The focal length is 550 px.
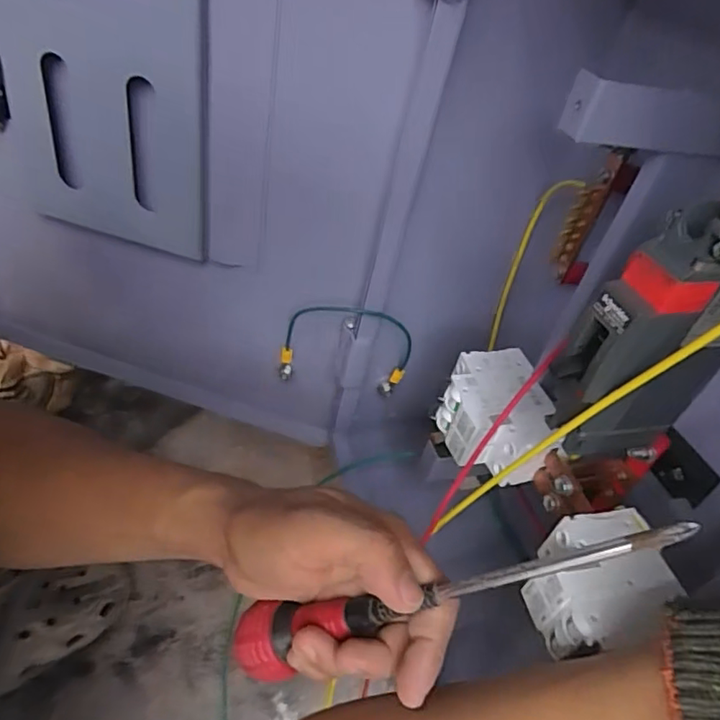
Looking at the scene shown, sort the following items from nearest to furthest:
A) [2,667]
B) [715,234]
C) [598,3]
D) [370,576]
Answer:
[715,234] → [370,576] → [598,3] → [2,667]

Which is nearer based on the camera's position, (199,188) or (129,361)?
(199,188)

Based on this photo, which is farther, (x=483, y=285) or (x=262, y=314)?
(x=483, y=285)

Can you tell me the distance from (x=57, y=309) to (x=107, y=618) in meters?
0.317

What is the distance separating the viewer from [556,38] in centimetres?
35.8

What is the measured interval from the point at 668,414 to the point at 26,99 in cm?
46.2

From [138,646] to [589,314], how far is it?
1.819ft

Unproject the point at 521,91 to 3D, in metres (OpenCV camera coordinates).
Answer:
(0.113, -0.188, 0.384)

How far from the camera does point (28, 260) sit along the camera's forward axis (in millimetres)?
490

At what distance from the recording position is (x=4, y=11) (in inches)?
13.89

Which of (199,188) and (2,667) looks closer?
(199,188)

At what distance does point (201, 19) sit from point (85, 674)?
58.0cm

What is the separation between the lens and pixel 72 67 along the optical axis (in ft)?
1.178

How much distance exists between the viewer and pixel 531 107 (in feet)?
1.297

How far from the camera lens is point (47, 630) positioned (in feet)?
1.741

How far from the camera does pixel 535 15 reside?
340mm

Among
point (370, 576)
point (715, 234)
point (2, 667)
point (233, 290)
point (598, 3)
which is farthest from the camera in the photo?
point (2, 667)

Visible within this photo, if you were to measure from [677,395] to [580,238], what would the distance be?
13.4cm

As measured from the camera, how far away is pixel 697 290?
21.3cm

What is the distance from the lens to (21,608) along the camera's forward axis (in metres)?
0.530

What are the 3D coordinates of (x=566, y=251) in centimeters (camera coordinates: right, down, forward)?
(13.5, -7.2, 36.3)

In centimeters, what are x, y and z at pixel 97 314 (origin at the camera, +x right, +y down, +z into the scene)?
(-24.6, -4.3, 51.3)

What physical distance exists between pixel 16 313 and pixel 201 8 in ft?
1.189
